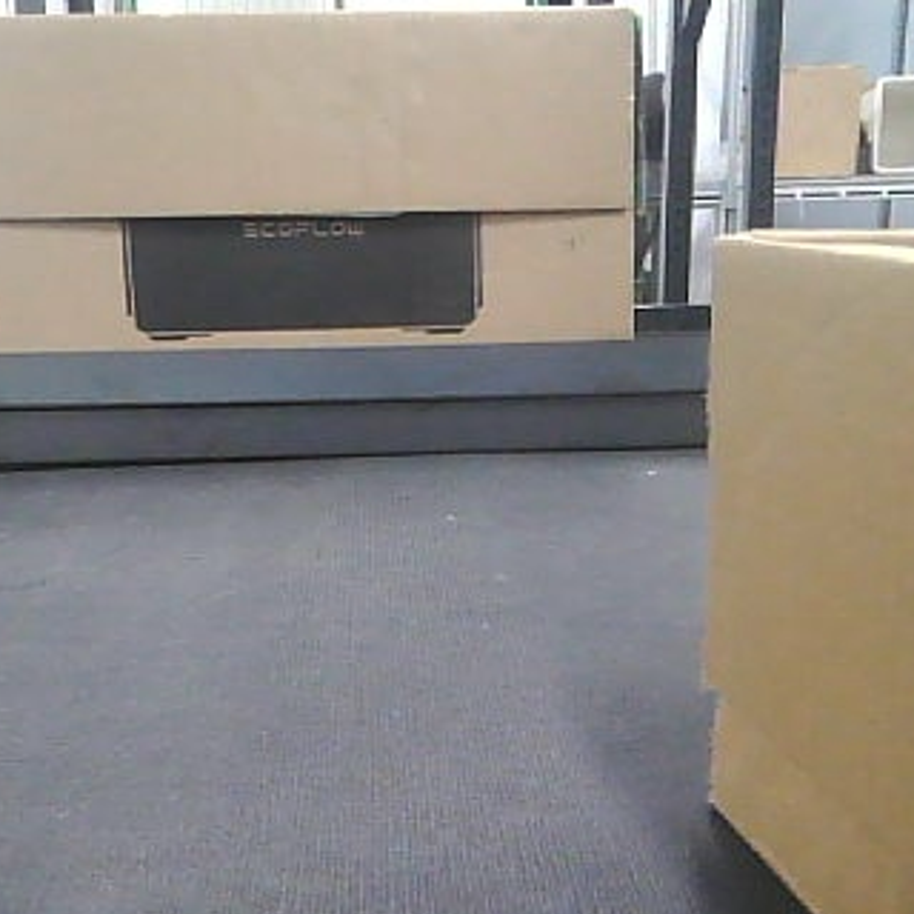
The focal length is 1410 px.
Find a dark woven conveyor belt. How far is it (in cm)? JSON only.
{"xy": [212, 718], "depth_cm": 59.5}
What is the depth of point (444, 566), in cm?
78.9
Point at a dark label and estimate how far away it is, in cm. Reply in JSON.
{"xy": [304, 281], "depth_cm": 104.4}
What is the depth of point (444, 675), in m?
0.631
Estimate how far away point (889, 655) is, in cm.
35.3
